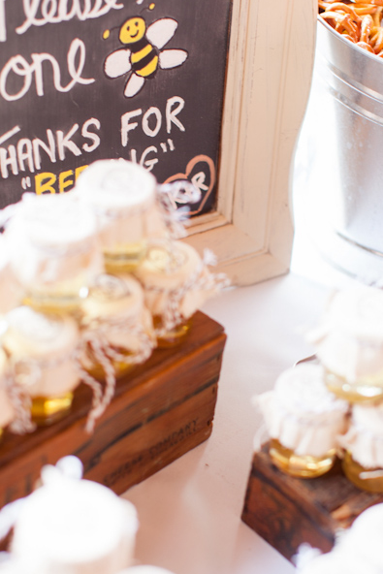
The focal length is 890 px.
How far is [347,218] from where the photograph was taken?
1.15 m

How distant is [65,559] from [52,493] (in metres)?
0.06

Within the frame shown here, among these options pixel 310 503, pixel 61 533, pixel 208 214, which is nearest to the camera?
pixel 61 533

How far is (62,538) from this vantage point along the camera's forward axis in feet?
1.79

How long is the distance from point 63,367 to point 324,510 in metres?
0.24

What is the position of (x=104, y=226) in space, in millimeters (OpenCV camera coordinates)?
(-67, -47, 690)

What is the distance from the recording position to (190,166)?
40.5 inches

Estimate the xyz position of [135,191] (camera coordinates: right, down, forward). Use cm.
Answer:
(-4, -7, 70)

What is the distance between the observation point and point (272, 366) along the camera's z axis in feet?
3.27

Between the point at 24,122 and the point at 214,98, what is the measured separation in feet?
0.78

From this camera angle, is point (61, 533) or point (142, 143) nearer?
point (61, 533)

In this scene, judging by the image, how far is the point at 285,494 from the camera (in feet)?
2.44

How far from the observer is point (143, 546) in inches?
31.2

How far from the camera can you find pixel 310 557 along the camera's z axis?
63 centimetres

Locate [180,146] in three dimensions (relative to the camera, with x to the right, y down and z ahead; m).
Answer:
(-0.01, -0.16, 1.01)

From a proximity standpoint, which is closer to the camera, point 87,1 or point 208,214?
point 87,1

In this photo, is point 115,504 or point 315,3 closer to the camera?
point 115,504

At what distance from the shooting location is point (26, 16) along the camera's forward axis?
31.9 inches

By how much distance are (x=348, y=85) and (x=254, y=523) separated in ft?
1.73

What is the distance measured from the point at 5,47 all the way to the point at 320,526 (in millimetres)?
501

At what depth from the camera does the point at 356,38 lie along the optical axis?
3.61ft

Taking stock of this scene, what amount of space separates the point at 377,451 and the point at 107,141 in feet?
1.47

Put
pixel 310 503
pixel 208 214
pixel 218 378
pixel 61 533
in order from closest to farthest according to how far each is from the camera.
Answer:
1. pixel 61 533
2. pixel 310 503
3. pixel 218 378
4. pixel 208 214
